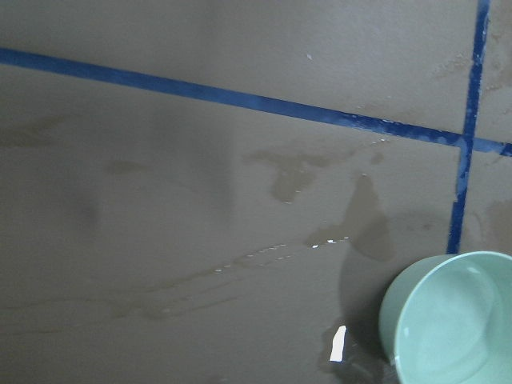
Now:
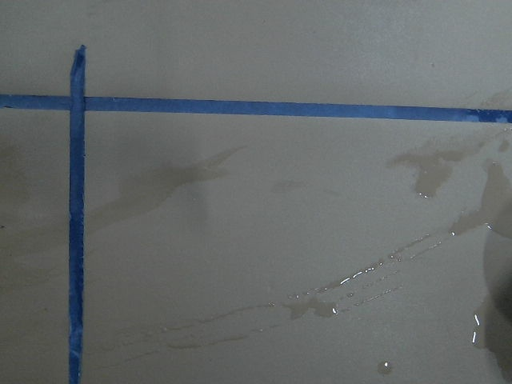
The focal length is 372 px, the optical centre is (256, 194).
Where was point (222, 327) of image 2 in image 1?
[32, 317]
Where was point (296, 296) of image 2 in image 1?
[121, 293]
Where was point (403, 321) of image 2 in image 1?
[241, 333]
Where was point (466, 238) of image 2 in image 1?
[322, 252]
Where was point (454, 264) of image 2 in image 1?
[305, 278]
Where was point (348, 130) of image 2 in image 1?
[203, 116]
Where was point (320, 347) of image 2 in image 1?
[142, 352]
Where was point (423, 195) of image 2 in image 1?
[280, 199]
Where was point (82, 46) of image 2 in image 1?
out of view
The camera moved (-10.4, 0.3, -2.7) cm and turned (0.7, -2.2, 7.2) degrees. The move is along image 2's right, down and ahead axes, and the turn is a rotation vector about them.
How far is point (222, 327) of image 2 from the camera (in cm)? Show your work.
Match in image 1: (32, 317)
Lens distortion: small
With the camera's turn undone = (32, 317) rotated by (-0.7, 2.2, -7.2) degrees = (67, 345)
Shift in x = 67 - 222 = -155 px
Pixels from centre = 67 - 256 = -189 px
Depth = (focal length * move right - pixels from centre * move ahead) / shift = (372 * (-10.4) - (-189) * (-2.7)) / (-155) = (-3868.8 - 510.3) / (-155) = -4379.1 / (-155) = 28.3 cm
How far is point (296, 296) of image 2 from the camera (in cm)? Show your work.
Match in image 1: (121, 293)
Lens distortion: small
With the camera's turn undone = (121, 293) rotated by (-0.7, 2.2, -7.2) degrees = (150, 312)
Shift in x = 150 - 296 = -146 px
Pixels from centre = 150 - 256 = -106 px
Depth = (focal length * move right - pixels from centre * move ahead) / shift = (372 * (-10.4) - (-106) * (-2.7)) / (-146) = (-3868.8 - 286.2) / (-146) = -4155 / (-146) = 28.5 cm
